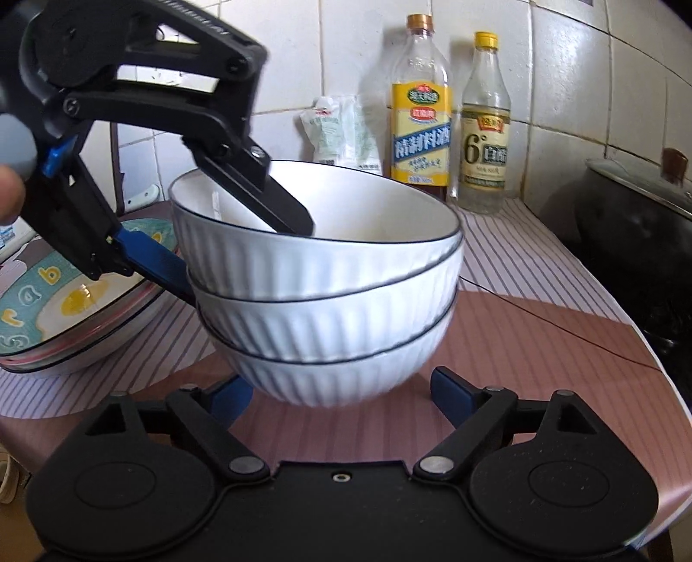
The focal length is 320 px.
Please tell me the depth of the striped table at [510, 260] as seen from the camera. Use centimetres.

Its depth is about 27.2 cm.

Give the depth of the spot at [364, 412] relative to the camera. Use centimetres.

I'd say 14.5 cm.

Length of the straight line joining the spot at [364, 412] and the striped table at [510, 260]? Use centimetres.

roughly 21.5 cm

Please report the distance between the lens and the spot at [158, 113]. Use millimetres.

It's roughly 76 mm from the lens.

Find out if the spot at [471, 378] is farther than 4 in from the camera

Yes.

